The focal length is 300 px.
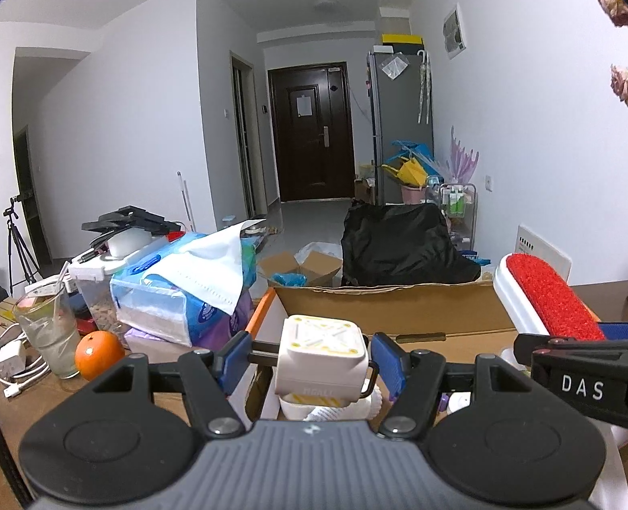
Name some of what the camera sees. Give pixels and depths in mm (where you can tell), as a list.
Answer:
- drinking glass [47, 329]
- white cube-shaped power adapter [321, 359]: 124 mm

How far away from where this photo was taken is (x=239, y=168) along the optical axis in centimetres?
319.5

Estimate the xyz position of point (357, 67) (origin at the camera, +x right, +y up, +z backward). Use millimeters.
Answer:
(627, 2746, -3758)

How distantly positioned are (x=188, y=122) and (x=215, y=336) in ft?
8.26

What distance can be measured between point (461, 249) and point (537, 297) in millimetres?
1837

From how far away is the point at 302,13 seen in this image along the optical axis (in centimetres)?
300.7

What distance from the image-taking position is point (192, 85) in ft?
6.94

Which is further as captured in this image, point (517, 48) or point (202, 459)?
point (517, 48)

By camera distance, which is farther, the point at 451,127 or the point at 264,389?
the point at 451,127

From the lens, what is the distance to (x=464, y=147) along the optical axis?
1.80m

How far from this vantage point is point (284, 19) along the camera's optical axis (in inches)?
125.81

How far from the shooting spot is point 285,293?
31.6cm

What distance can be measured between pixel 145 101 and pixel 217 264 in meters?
2.76

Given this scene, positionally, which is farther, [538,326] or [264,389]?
[264,389]

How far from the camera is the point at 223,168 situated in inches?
108.52

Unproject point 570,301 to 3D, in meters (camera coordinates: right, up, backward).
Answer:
(0.169, -0.029, -0.142)

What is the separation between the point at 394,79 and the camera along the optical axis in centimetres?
235.7

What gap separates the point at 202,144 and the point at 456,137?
2.02 m
